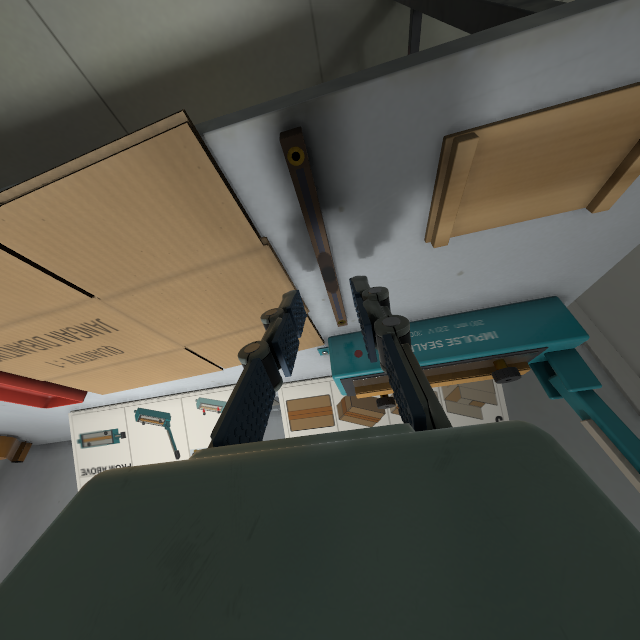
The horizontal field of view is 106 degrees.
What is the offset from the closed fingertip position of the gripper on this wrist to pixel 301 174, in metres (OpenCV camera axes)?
(-0.016, -0.082, -0.023)

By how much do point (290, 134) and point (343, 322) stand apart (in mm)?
202

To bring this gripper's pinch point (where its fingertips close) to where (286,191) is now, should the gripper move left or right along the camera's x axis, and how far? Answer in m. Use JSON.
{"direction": "left", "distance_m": 0.028}

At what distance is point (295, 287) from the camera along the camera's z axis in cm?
24.7

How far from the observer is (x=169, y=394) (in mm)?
494

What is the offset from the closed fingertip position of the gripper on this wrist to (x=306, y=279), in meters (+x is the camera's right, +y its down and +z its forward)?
(-0.018, -0.033, 0.071)

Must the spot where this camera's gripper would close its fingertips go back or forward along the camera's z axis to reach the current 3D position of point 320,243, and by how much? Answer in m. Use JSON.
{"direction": "forward", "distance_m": 0.022}

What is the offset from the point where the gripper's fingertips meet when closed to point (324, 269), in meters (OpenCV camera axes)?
(-0.001, -0.038, 0.047)

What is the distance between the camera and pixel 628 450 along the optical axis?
0.785ft

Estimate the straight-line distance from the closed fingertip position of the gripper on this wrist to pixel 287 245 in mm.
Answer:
73

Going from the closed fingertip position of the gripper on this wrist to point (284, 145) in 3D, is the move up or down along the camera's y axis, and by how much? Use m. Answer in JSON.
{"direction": "up", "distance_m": 0.090}

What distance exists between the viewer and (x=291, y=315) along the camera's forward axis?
0.16 metres

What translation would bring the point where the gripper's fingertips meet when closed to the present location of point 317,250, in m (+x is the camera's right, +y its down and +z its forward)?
(-0.007, -0.050, 0.028)

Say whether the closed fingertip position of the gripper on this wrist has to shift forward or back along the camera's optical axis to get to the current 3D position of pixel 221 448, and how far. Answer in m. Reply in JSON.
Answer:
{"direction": "back", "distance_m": 0.112}

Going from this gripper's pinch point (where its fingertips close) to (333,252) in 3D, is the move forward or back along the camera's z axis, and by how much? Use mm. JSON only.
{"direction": "forward", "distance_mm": 45}

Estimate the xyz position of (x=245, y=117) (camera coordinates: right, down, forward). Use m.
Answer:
(-0.042, -0.113, 0.134)

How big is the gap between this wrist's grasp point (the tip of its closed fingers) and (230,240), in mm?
93

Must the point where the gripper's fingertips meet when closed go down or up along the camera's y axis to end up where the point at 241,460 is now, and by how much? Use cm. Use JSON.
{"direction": "down", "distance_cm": 3.5}
